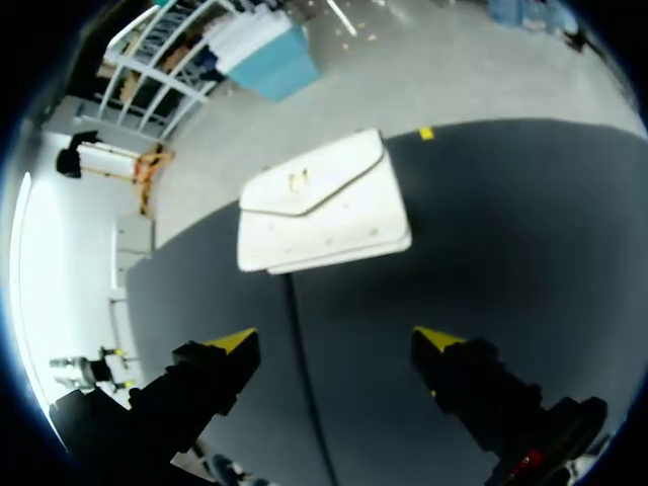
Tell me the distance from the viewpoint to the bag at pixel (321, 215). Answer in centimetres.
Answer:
20.9 cm
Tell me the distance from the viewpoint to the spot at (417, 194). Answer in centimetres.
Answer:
23.0 cm
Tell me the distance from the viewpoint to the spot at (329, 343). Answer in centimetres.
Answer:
26.1 cm
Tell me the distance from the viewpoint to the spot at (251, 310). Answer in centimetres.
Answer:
31.7 cm
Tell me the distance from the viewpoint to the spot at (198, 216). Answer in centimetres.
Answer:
166.0 cm
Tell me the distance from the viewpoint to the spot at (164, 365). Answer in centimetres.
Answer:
49.2 cm
